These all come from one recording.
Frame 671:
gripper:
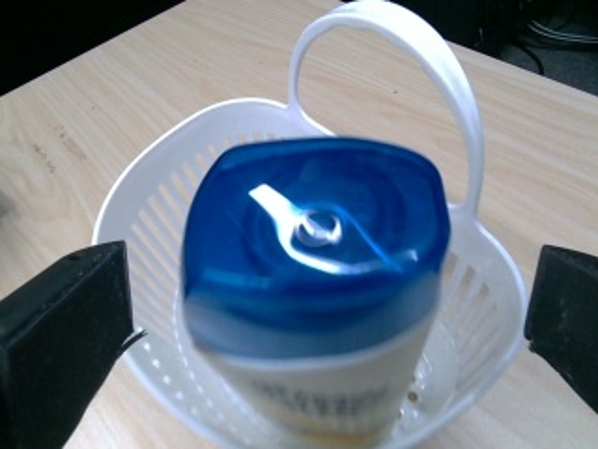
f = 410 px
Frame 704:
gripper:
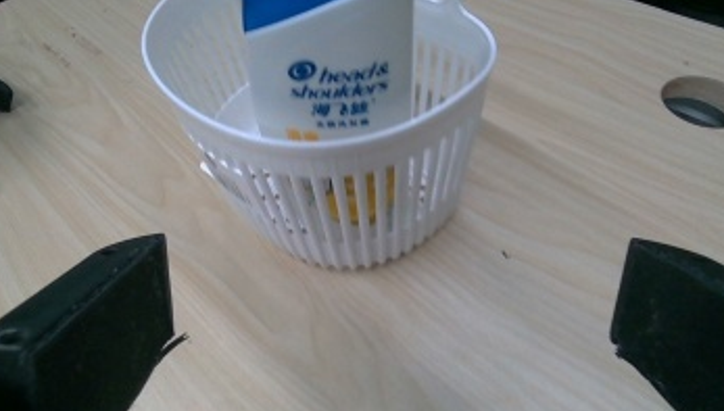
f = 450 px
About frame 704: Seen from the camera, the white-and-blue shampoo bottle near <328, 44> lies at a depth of 155 mm.
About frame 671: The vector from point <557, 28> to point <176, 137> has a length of 1674 mm.
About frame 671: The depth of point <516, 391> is 197 mm.
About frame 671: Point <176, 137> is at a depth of 185 mm.
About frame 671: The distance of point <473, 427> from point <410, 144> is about 190 mm.
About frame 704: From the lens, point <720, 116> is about 293 mm away.
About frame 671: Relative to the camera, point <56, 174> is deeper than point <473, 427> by 138 mm.
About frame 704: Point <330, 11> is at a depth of 148 mm.
